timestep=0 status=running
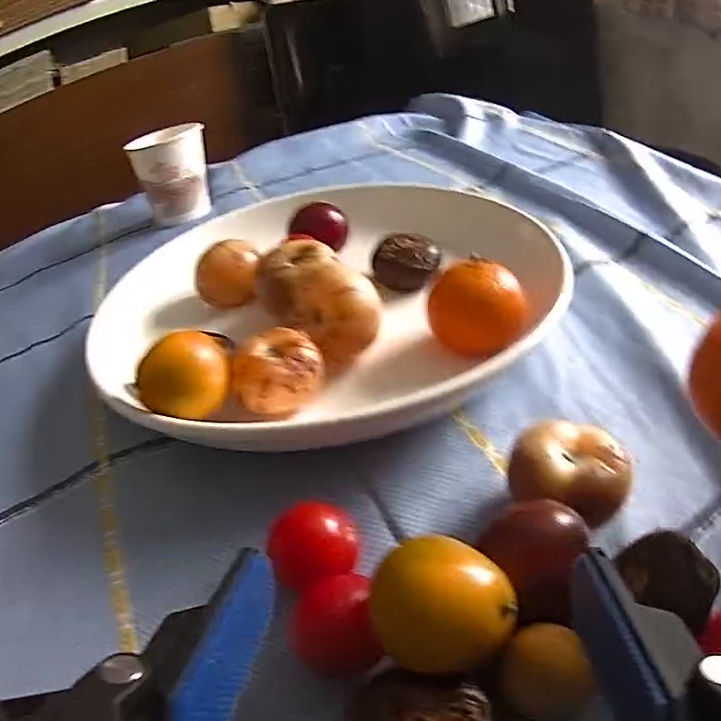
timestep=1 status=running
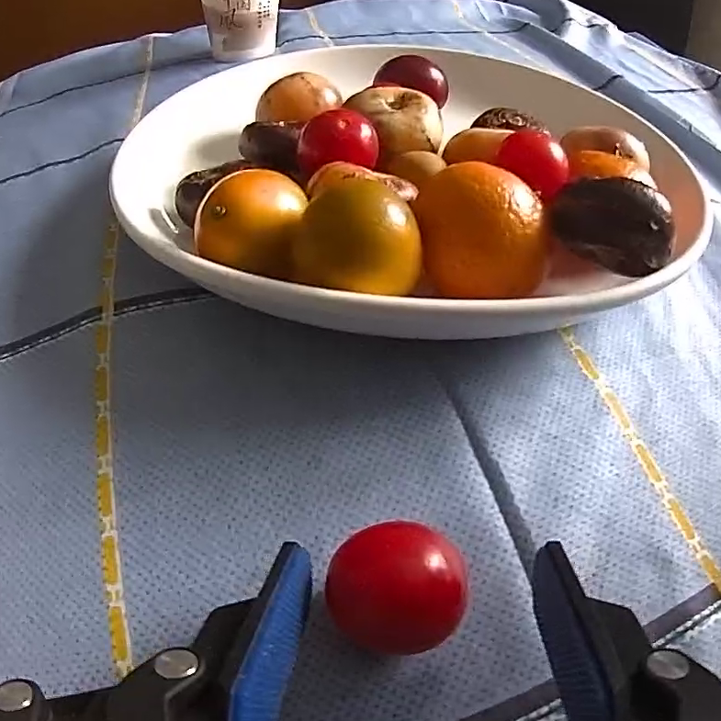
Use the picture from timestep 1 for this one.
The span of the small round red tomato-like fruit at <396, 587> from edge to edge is 31 mm.
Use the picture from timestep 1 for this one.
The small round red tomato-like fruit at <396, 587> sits 110 mm from the camera.
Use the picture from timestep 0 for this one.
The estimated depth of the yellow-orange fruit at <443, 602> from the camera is 131 mm.
